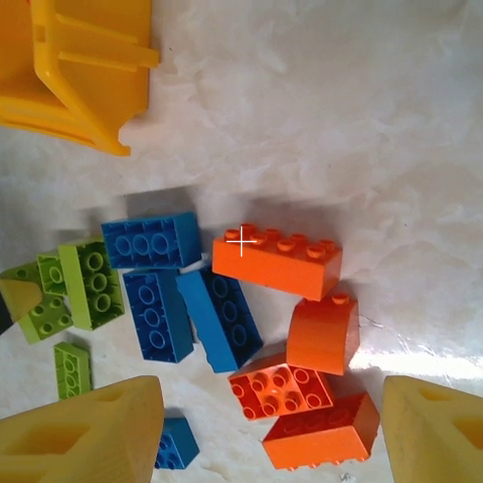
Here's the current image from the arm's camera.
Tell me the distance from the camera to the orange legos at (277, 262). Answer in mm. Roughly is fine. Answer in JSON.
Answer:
{"result_mm": 199}
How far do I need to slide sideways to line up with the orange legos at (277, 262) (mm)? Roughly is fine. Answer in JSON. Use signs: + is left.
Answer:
{"left_mm": -4}
